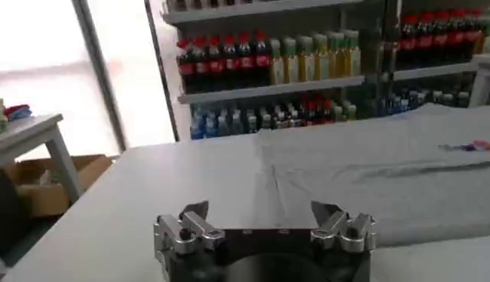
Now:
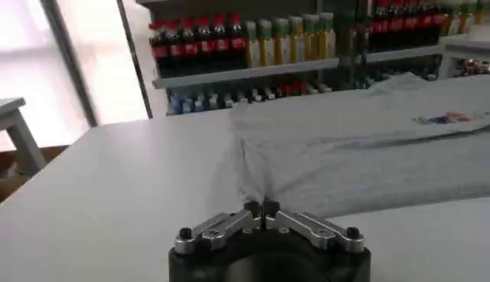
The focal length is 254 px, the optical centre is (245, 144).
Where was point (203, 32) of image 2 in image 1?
[228, 50]
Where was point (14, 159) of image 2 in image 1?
[46, 166]
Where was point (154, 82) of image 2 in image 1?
[179, 98]
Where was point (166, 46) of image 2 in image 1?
[192, 63]
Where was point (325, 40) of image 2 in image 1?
[350, 57]
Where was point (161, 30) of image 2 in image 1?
[187, 48]
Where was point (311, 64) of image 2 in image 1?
[335, 82]
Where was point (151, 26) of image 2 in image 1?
[178, 44]
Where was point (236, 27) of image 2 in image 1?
[260, 45]
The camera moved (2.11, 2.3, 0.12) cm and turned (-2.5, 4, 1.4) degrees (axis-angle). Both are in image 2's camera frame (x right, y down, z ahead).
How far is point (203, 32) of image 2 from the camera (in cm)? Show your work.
Match in image 1: (228, 50)
Lens distortion: small
With the camera's turn undone = (228, 50) rotated by (2.5, -4, -1.4) degrees = (207, 37)
Shift in y = 37 - 32 = 5 px, too small to triangulate
Estimated depth ≈ 112.4 cm
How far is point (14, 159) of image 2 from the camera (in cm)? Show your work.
Match in image 1: (46, 166)
Lens distortion: small
With the camera's turn undone = (46, 166) rotated by (2.5, -4, -1.4) degrees = (17, 161)
Shift in x = 17 - 14 = 3 px, too small to triangulate
Estimated depth ≈ 182.3 cm
